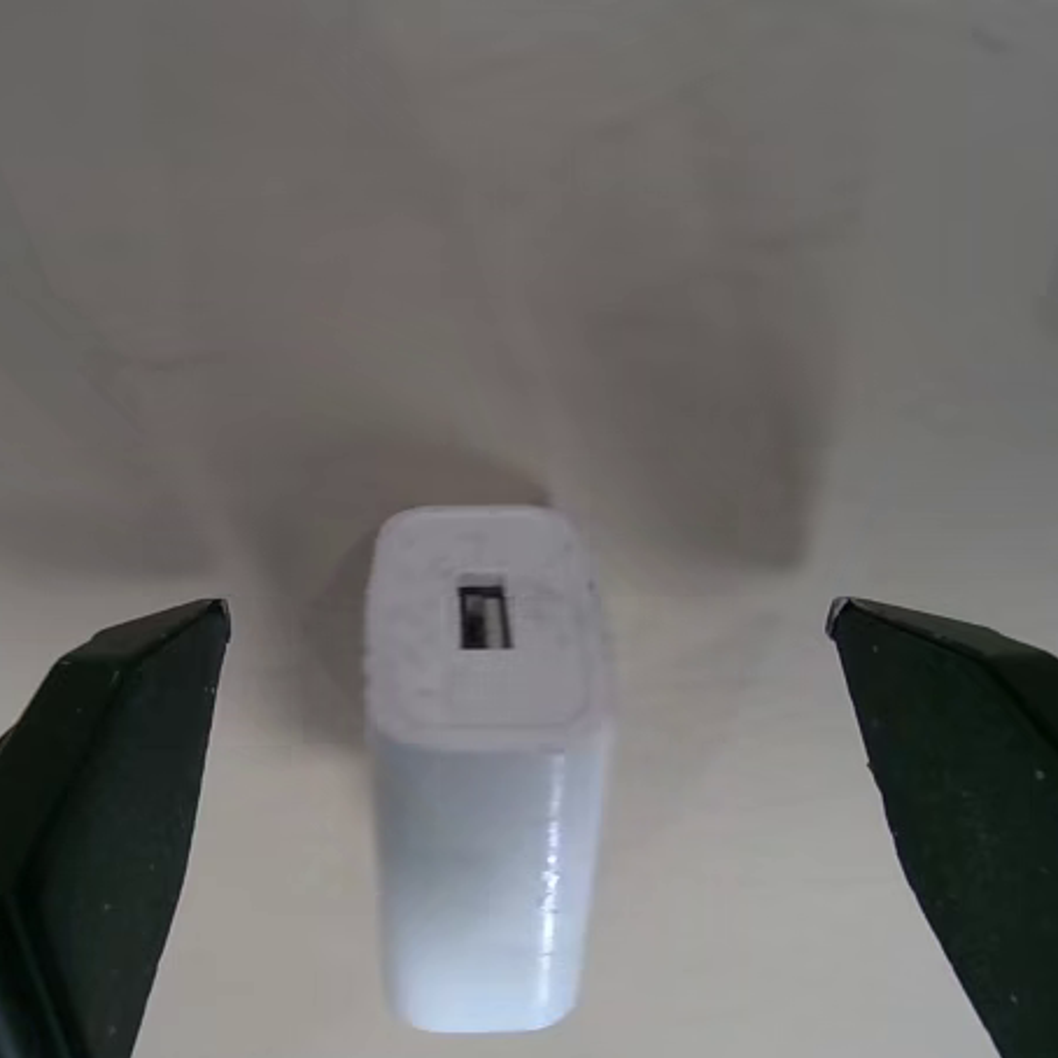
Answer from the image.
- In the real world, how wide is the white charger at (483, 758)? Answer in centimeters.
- The real-world width of the white charger at (483, 758) is close to 2.2 centimeters.
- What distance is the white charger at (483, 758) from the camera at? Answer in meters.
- Along the camera's viewing axis, the white charger at (483, 758) is 0.082 meters out.
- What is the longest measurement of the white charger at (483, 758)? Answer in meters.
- Based on the photo, the length of the white charger at (483, 758) is estimated at 0.061 meters.
